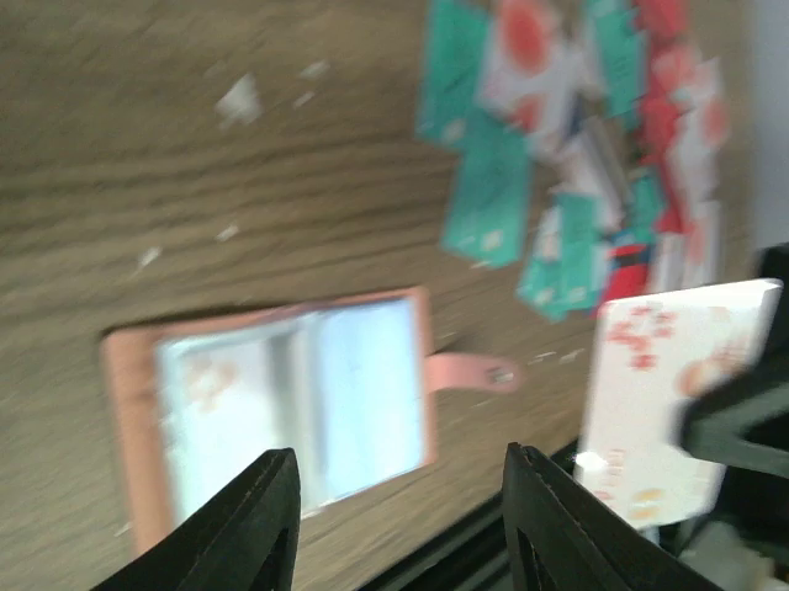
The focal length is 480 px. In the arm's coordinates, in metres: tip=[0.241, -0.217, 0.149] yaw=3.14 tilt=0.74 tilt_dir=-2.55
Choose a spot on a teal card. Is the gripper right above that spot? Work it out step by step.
Teal card: pixel (456, 24)
Where the gripper would land: (211, 373)
Offset right in the image ≈ 0.146 m
Offset up in the image ≈ 0.188 m
Image right, in the arm's axes = (cos(yaw), sin(yaw)) = (cos(3.14), sin(3.14)) = (-1.000, 0.002)
Image up, in the arm's axes = (-sin(yaw), cos(yaw)) = (-0.002, -1.000)
Move = offset right × image right + offset up × image up = 0.146 × (-1.000, 0.002) + 0.188 × (-0.002, -1.000) = (-0.146, -0.188) m
New position = tip + move = (0.241, -0.217) + (-0.146, -0.188) = (0.095, -0.405) m
Distance to move = √((-0.146)² + (-0.188)²) = 0.238 m
Lined up (within 0.02 m)? 0.238 ≥ 0.02, so no
